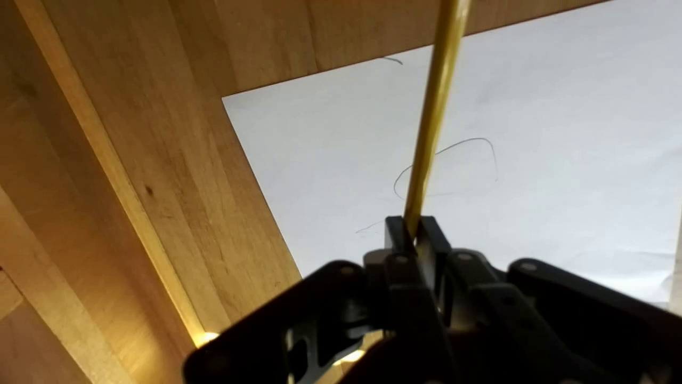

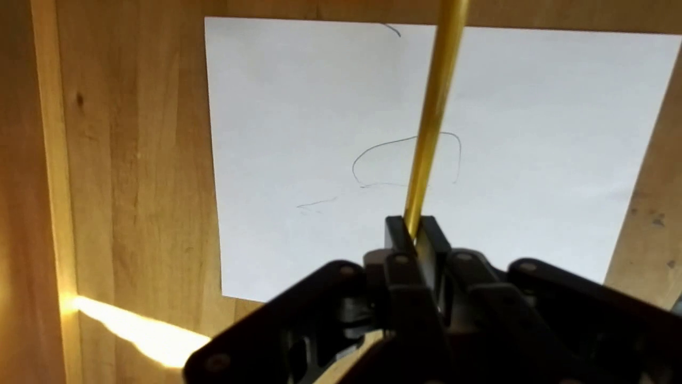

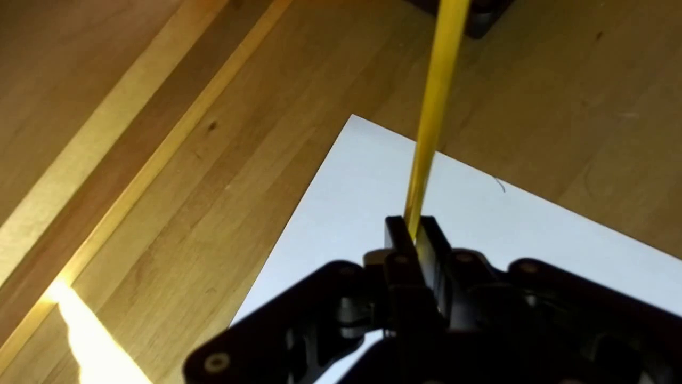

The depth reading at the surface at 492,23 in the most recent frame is 29.9 centimetres.
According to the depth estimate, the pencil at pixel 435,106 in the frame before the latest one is 12.9 centimetres from the camera.
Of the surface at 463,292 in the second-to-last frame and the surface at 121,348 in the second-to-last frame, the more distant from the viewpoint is the surface at 121,348 in the second-to-last frame.
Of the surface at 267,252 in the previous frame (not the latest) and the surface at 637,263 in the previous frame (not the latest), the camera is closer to the surface at 637,263 in the previous frame (not the latest).
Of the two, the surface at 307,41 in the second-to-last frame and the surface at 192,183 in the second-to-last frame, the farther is the surface at 192,183 in the second-to-last frame.
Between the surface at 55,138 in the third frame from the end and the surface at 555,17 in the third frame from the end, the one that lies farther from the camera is the surface at 55,138 in the third frame from the end.
